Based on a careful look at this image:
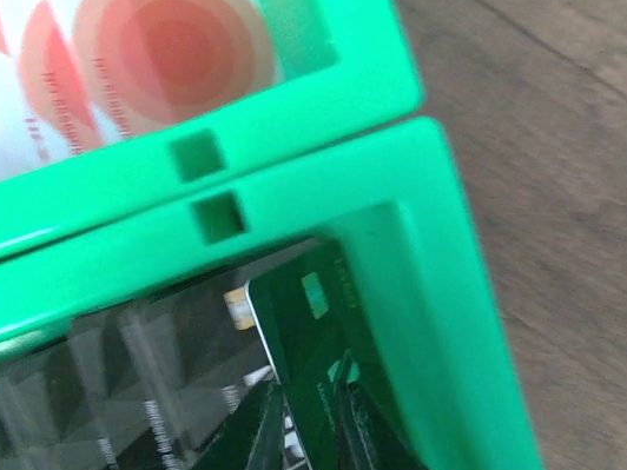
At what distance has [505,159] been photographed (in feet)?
0.50

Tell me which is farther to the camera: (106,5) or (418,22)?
(418,22)

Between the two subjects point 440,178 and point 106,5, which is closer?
point 440,178

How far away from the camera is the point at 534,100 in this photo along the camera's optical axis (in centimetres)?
15.3

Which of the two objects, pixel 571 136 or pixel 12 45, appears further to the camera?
pixel 571 136

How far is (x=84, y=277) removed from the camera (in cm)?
6.9

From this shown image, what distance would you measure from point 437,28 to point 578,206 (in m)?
0.07

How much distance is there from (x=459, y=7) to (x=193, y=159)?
0.12m

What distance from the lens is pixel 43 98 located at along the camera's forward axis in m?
0.13

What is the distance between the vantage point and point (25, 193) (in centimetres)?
6.8

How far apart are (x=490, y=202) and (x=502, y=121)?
26 mm

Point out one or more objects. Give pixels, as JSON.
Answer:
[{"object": "dark card", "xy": [317, 315]}]

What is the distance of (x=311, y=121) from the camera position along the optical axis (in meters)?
0.07

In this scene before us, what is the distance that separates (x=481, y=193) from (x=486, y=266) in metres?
0.02

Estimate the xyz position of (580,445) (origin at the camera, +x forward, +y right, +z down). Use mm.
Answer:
(159, 93, 73)

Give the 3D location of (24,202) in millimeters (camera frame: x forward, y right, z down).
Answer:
(68, -44, -5)

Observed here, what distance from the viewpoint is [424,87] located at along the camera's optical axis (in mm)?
150

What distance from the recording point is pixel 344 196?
0.236 ft
